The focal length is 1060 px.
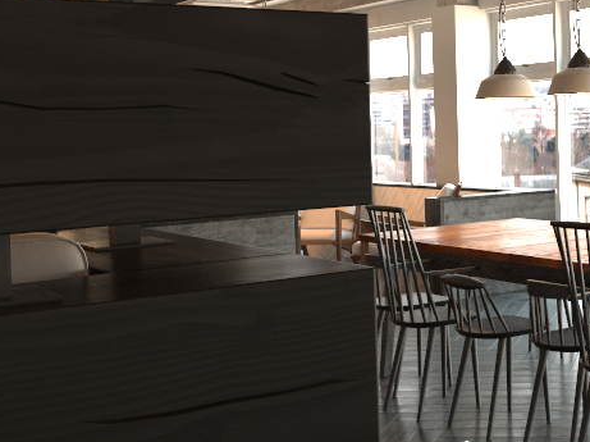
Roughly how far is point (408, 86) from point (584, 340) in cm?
852

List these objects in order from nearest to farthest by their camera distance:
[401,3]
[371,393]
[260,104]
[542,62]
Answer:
1. [260,104]
2. [371,393]
3. [542,62]
4. [401,3]

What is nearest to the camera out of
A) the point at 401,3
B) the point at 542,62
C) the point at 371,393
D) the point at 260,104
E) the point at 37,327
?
the point at 37,327

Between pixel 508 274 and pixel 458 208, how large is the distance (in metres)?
3.49

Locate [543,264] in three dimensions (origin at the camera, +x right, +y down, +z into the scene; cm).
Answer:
(111, 21, 483)

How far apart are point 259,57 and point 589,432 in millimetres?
3658

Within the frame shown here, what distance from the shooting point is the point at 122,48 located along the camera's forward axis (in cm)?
150

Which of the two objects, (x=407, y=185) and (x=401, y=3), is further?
(x=401, y=3)

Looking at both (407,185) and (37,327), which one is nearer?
(37,327)

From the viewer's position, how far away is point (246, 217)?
25.9 feet

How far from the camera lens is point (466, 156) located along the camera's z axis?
1122 cm

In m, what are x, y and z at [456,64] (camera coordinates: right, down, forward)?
(1.63, -1.62, 11.10)

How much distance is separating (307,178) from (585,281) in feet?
10.7

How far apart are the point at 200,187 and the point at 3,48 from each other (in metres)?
0.30

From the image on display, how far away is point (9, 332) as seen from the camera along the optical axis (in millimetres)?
1469

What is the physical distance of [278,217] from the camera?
7.98m

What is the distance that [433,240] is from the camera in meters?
5.86

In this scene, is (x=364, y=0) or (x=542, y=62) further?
(x=364, y=0)

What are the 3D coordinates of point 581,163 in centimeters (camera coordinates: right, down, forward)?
(272, -54, 1010)

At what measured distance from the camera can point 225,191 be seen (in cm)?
157

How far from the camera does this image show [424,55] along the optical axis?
12620 millimetres

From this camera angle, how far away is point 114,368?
1523mm

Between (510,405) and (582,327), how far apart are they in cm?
119
